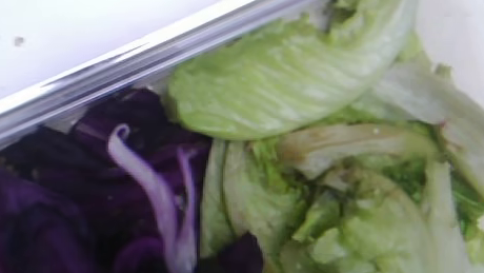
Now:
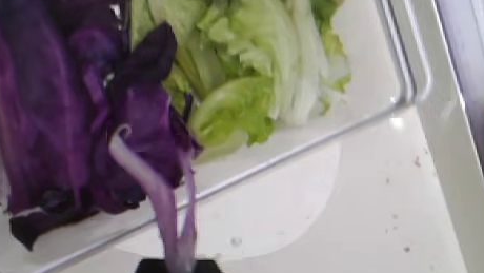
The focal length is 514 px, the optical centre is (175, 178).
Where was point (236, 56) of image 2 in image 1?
out of view
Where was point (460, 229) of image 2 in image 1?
out of view
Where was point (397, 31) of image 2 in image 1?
out of view
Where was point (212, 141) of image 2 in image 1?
out of view
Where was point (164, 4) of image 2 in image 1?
[248, 208]
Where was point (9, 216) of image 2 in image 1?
out of view
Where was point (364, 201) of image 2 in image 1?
out of view
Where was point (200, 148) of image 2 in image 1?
out of view
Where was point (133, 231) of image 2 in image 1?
out of view
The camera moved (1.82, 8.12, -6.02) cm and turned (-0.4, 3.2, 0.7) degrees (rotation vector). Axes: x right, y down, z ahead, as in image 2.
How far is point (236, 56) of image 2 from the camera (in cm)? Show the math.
In image 1: out of view, so can't triangulate
Depth ~ 21.9 cm
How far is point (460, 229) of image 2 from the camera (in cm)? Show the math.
In image 1: out of view, so can't triangulate
Depth ~ 28.9 cm
